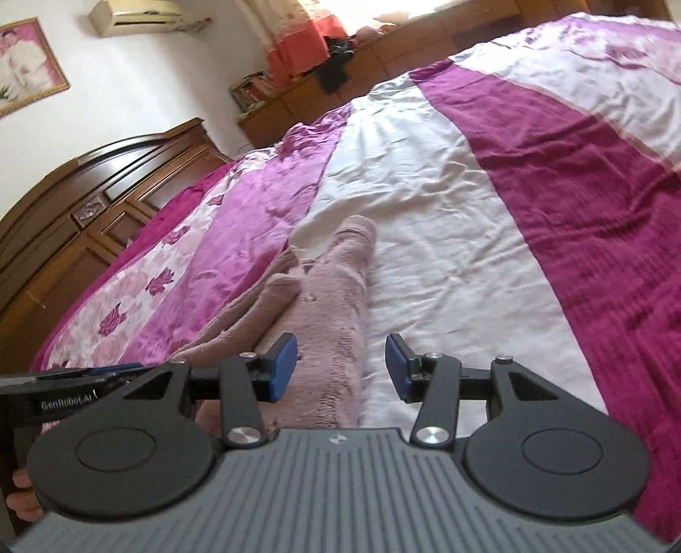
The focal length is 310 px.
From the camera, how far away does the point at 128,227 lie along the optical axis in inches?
42.25

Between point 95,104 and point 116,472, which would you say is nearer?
point 116,472

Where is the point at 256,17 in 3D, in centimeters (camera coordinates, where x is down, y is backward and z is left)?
(-199.8, -190.5, 65.9)

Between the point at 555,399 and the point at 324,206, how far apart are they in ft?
1.413

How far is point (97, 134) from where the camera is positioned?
1.125 metres

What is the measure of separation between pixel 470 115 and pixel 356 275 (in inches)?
15.85

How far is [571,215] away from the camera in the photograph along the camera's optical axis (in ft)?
0.765

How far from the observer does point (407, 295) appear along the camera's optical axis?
0.911 feet

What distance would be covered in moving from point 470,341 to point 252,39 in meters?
2.851

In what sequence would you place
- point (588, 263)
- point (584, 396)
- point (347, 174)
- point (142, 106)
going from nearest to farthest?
point (584, 396)
point (588, 263)
point (347, 174)
point (142, 106)

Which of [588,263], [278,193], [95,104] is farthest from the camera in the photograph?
[95,104]

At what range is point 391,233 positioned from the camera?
0.364m

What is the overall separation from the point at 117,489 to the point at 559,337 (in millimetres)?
222

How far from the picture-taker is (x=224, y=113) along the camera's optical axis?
85.46 inches

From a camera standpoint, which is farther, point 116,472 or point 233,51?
point 233,51

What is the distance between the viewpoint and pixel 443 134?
481 mm

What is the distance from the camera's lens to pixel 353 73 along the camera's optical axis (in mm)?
1935

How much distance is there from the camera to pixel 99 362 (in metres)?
0.512

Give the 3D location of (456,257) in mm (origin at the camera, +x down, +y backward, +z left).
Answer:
(-9, -281, -108)

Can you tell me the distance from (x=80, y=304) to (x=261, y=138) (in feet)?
6.702

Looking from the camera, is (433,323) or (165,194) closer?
(433,323)

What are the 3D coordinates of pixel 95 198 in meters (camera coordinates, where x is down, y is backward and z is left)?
(-0.292, -1.052, 1.050)

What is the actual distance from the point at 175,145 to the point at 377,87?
3.880 feet
